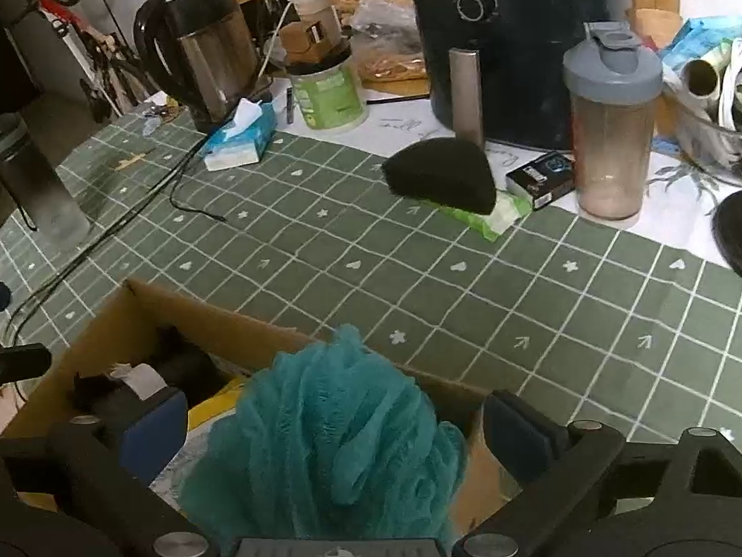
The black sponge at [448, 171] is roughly 6.9 centimeters across.
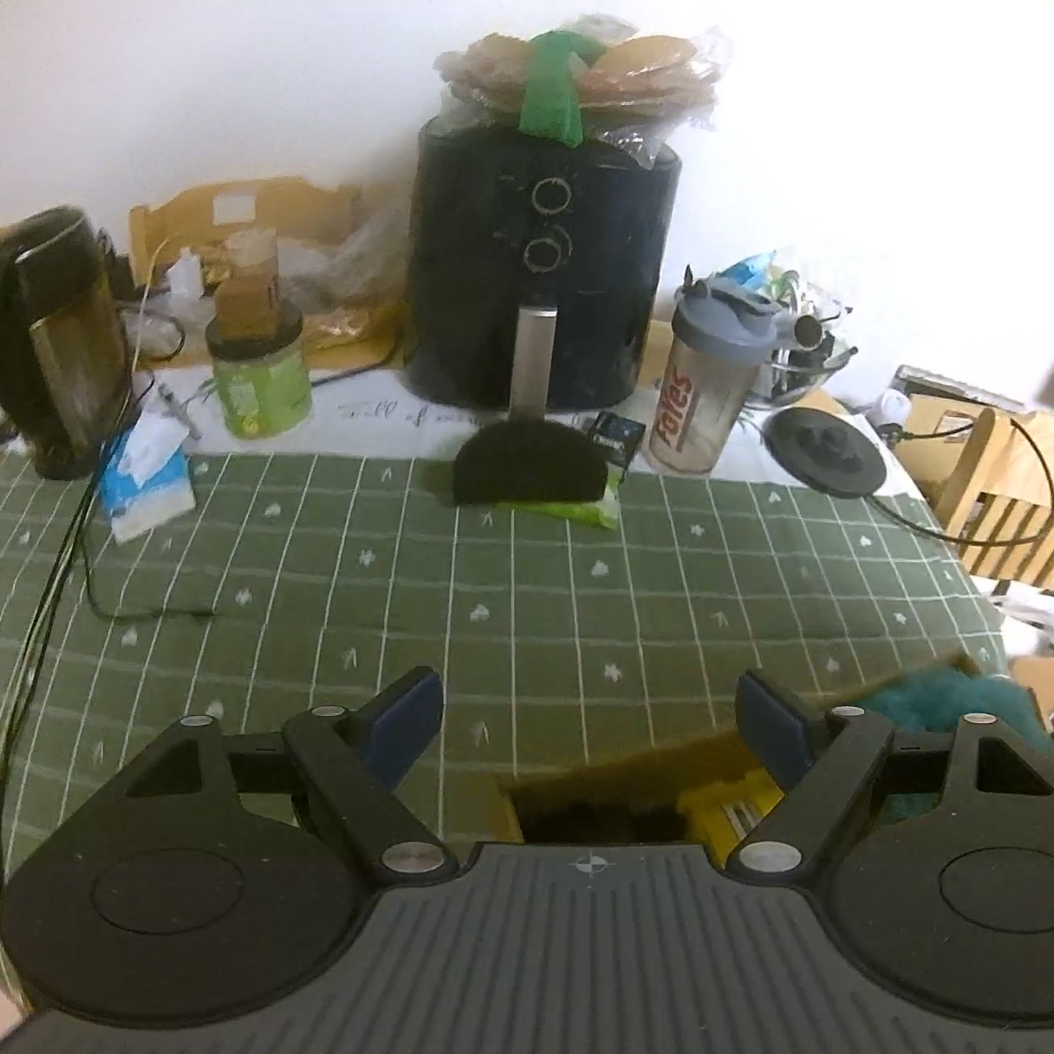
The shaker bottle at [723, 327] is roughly 7.4 centimeters across.
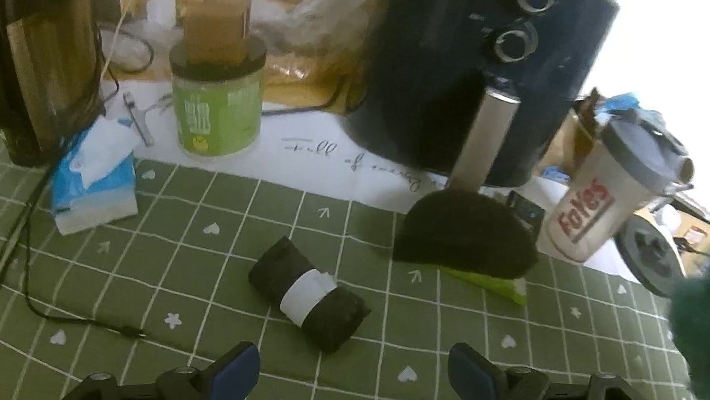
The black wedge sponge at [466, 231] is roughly 7.0 centimeters across.
